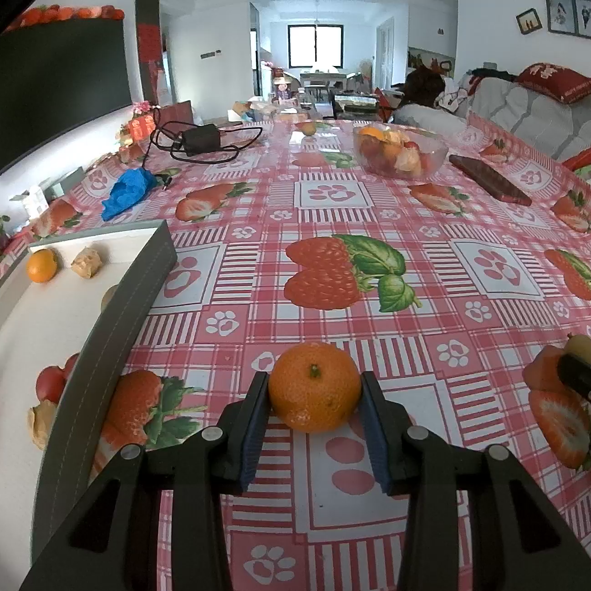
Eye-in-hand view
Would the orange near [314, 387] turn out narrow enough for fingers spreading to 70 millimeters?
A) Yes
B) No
A) Yes
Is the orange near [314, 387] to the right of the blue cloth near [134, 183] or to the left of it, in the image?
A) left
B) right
B) right
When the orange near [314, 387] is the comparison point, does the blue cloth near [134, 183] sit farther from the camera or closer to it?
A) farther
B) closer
A) farther
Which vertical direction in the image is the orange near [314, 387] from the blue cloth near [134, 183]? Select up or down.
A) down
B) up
A) down
